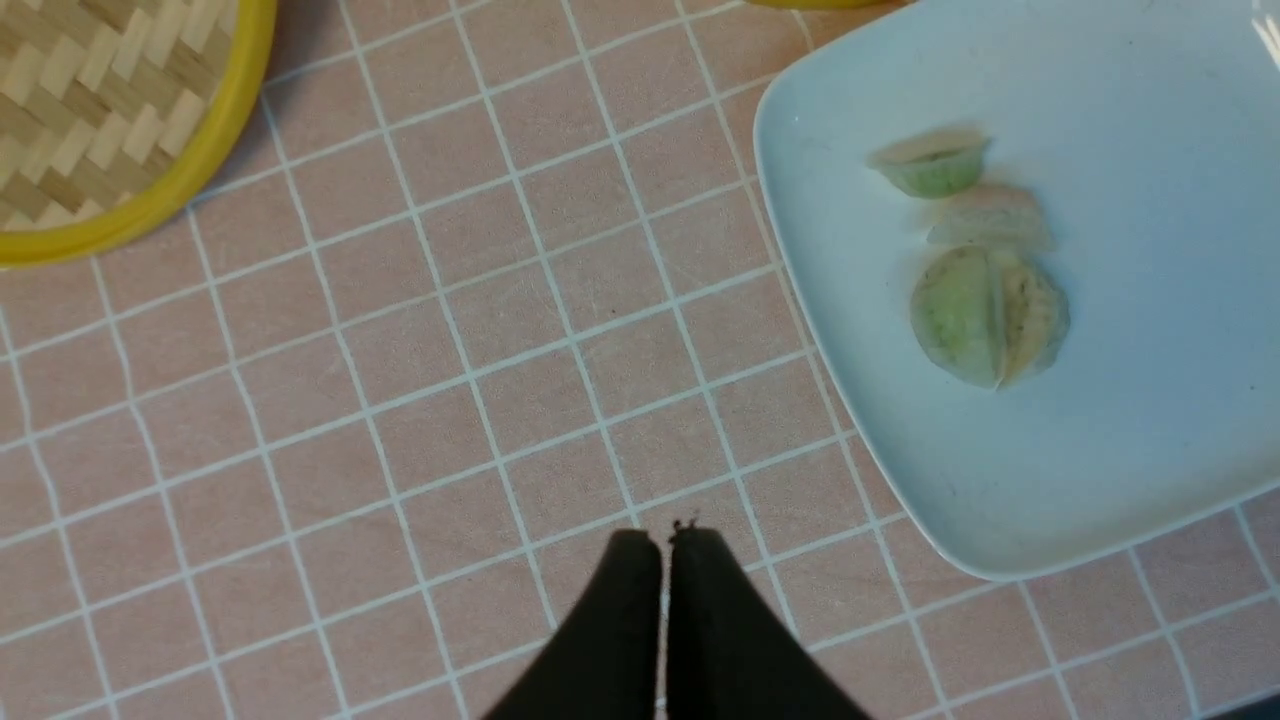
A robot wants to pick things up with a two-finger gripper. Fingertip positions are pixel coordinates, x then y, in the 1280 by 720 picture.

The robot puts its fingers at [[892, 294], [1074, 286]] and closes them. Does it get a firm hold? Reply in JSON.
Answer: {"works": true}

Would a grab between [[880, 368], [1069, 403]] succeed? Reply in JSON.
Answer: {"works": false, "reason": "slips"}

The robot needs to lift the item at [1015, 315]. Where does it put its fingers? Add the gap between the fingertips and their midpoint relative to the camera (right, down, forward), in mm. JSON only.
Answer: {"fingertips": [[892, 297], [1080, 328]], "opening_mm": 78, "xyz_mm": [144, -25, 381]}

